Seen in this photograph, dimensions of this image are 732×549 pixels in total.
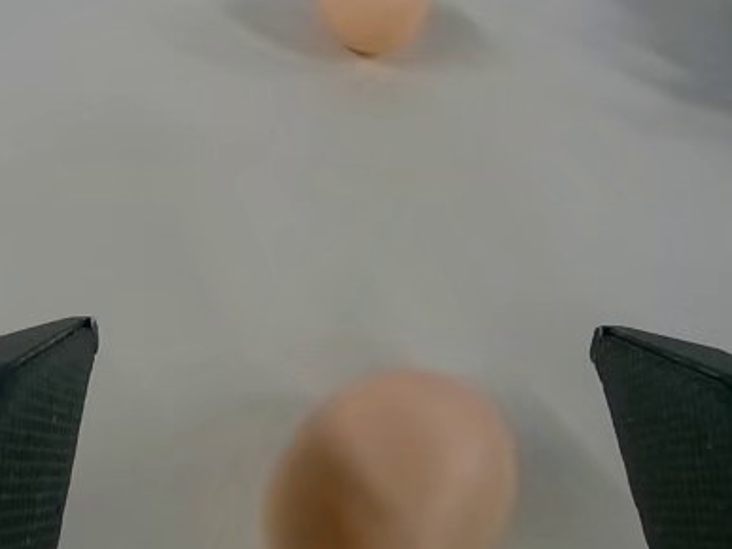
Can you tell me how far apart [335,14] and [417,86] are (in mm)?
40

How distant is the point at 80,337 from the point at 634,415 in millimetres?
71

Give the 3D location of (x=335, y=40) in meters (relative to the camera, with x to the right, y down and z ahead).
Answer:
(-0.011, -0.082, 0.263)

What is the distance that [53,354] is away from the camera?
8.4cm

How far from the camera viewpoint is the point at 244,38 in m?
0.256

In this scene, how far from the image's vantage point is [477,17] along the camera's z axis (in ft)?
0.952

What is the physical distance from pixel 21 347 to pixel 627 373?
2.98 inches

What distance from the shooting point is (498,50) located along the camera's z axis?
10.84 inches

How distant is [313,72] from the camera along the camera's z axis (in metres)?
0.247

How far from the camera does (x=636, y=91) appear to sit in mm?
269

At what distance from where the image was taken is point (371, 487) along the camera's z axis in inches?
4.53

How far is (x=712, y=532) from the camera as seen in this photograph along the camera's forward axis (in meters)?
0.077

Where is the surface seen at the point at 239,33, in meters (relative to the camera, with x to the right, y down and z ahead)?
(-0.044, -0.084, 0.258)

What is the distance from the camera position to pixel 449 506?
0.116 m

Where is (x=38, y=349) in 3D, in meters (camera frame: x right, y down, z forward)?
(-0.037, 0.008, 0.080)
